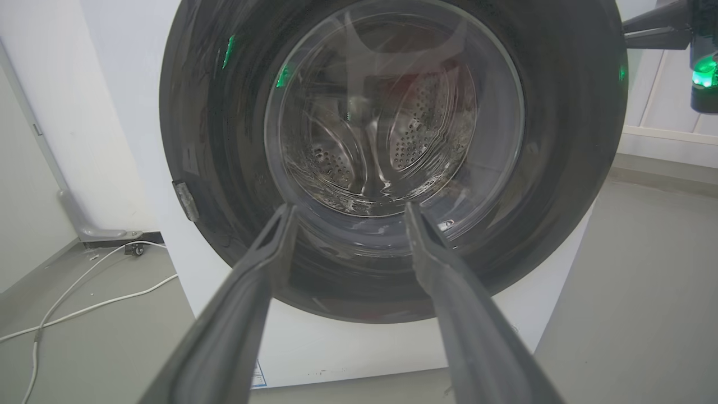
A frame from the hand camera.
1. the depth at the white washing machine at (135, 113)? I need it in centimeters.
29.0 centimeters
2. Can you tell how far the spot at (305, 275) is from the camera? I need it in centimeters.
36.6 centimeters
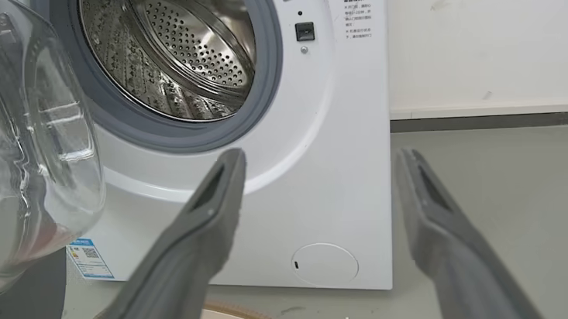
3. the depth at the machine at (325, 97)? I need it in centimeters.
48.8 centimeters
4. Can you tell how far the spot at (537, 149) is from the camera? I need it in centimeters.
95.9 centimeters
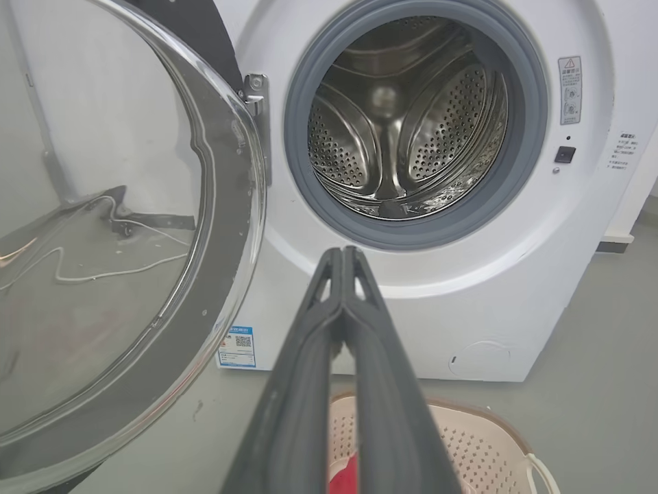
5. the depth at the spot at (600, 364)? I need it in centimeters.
73.3 centimeters
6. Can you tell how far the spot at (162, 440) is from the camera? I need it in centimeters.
58.0 centimeters
